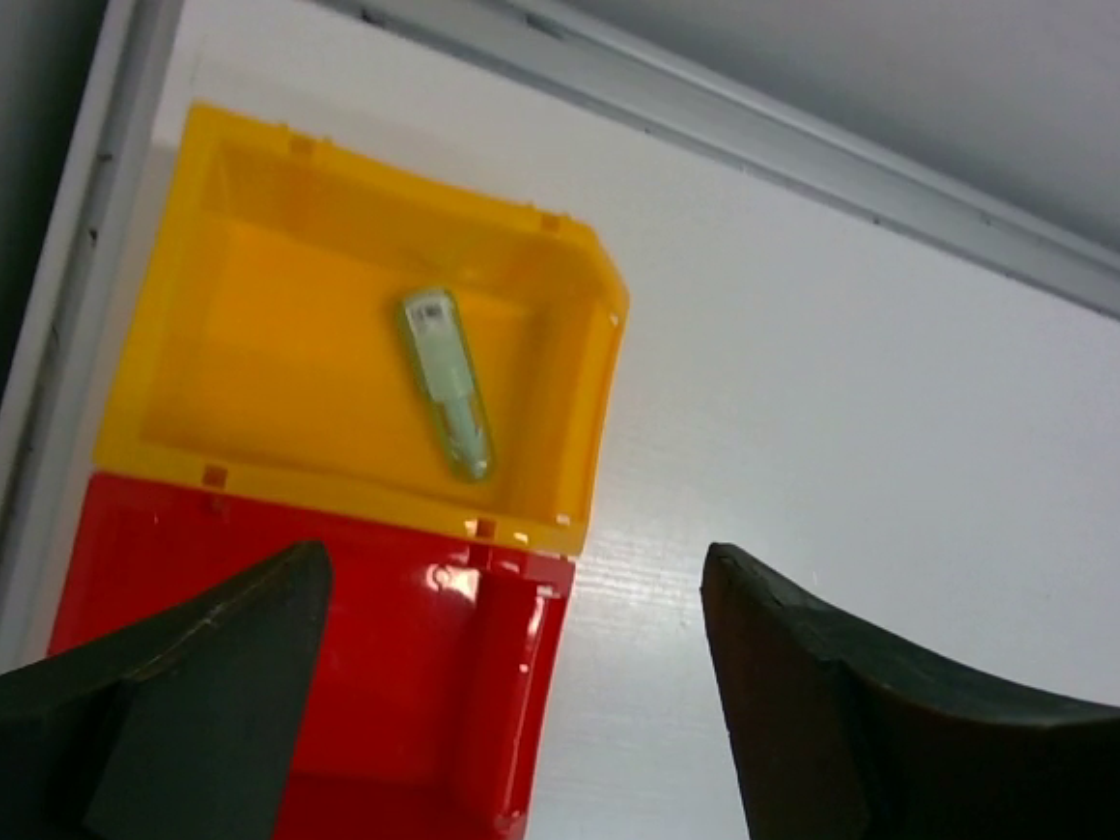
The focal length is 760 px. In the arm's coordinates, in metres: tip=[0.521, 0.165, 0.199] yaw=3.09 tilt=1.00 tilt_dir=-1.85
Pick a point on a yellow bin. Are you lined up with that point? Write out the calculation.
Yellow bin: at (269, 385)
Going straight down, the gripper lands at: (417, 546)
Offset right in the image ≈ -0.048 m
Offset up in the image ≈ 0.066 m
Image right, in the arm's axes = (cos(yaw), sin(yaw)) = (cos(3.09), sin(3.09)) = (-0.999, 0.052)
Image up, in the arm's axes = (-sin(yaw), cos(yaw)) = (-0.052, -0.999)
Move = offset right · image right + offset up · image up = -0.048 · (-0.999, 0.052) + 0.066 · (-0.052, -0.999) = (0.045, -0.068) m
Goal = tip + move = (0.521, 0.165) + (0.045, -0.068) = (0.566, 0.097) m
Distance to move = √(0.045² + (-0.068)²) = 0.082 m
Lined up (within 0.02 m)? 0.082 ≥ 0.02, so no
